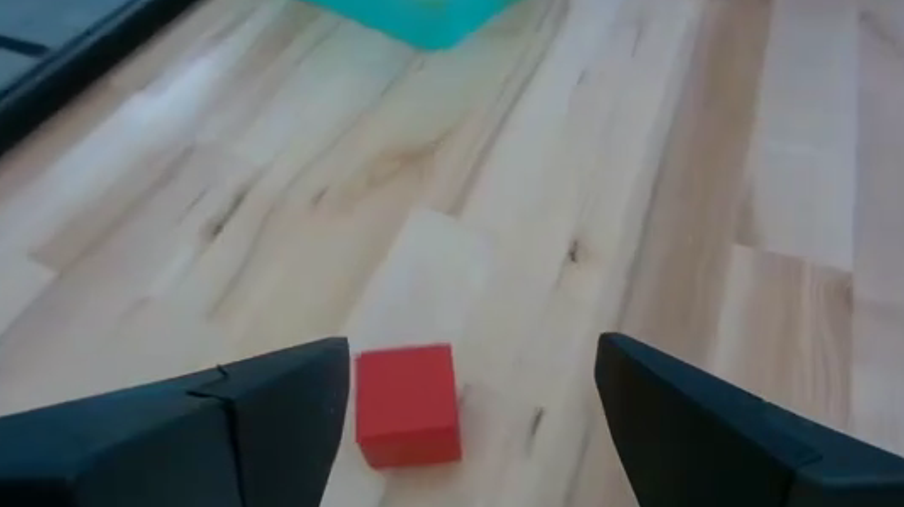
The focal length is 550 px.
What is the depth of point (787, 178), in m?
0.242
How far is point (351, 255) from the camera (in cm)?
23.7
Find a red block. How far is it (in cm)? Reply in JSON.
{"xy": [406, 395], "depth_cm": 16.5}
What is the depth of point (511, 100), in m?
0.290
